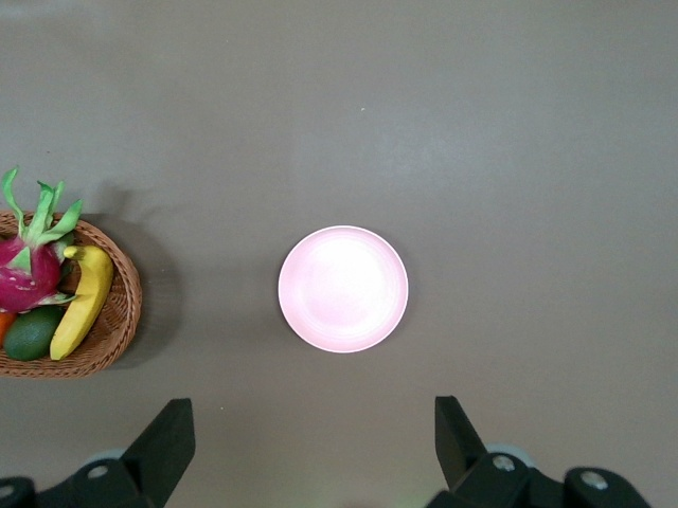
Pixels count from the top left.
**Is the pink plate at (344, 289) less than 100 cm from the camera?
1) No 2) Yes**
2

**Any idea how far the point at (51, 314) is from the pink plate at (344, 289)?
1) 20.7 cm 2) 91.2 cm 3) 43.5 cm 4) 9.9 cm**
3

**Find the depth of the point at (65, 206).
1) 6.8 cm 2) 14.2 cm 3) 30.0 cm 4) 63.1 cm**
4

**how far between the point at (65, 206) and the banana at (84, 302)
1) 15.6 cm 2) 10.7 cm**
1

**What is the depth value of the point at (33, 351)?
1) 90.8 cm 2) 59.5 cm**
2

**Not the pixel distance, the real one: how far is the point at (617, 439) from the point at (2, 339)?
1) 269.0 cm 2) 97.9 cm 3) 162.3 cm**
2

**Give me the range from the camera to the banana at (84, 302).
1) 124.0 cm 2) 86.1 cm 3) 41.6 cm 4) 59.8 cm**
4

